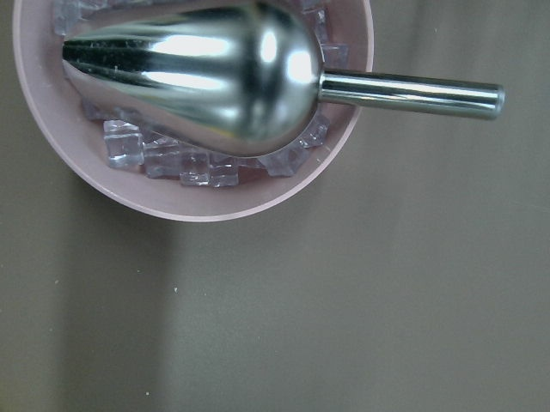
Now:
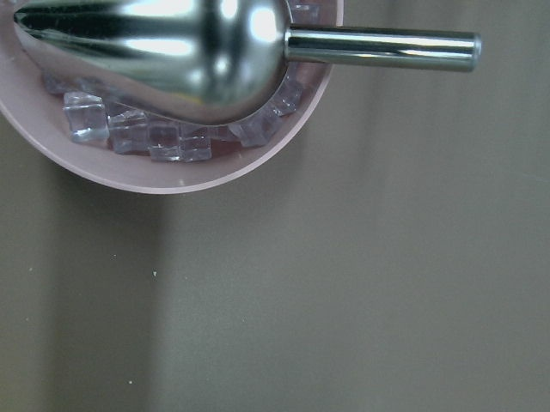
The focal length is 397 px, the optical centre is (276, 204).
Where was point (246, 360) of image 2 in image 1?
[259, 376]
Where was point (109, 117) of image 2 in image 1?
[144, 143]
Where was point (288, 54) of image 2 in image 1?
[321, 96]
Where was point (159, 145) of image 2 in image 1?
[190, 172]
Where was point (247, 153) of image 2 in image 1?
[273, 182]
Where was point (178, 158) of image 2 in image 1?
[206, 183]
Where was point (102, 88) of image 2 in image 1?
[139, 118]
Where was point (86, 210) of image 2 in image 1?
[111, 227]
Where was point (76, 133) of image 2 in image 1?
[113, 158]
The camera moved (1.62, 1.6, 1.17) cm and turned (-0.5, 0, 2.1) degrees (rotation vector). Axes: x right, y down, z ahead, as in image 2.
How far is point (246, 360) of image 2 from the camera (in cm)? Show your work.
Match in image 1: (259, 376)
Lens distortion: small
Without the rotation = (259, 376) rotated by (0.5, 0, -2.1) degrees = (265, 372)
Shift in x = 265 - 246 = 19 px
Pixels from centre = 265 - 276 = -11 px
Depth = (focal length * move right - pixels from centre * move ahead) / shift = (397 * 1.62 - (-11) * 1.17) / 19 = (643.14 - (-12.87)) / 19 = 656.01 / 19 = 34.5 cm
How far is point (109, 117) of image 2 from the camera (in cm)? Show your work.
Match in image 1: (144, 143)
Lens distortion: small
Without the rotation = (144, 143) rotated by (0.5, 0, -2.1) degrees = (142, 144)
Shift in x = 142 - 109 = 33 px
Pixels from centre = 142 - 276 = -134 px
Depth = (focal length * move right - pixels from centre * move ahead) / shift = (397 * 1.62 - (-134) * 1.17) / 33 = (643.14 - (-156.78)) / 33 = 799.92 / 33 = 24.2 cm
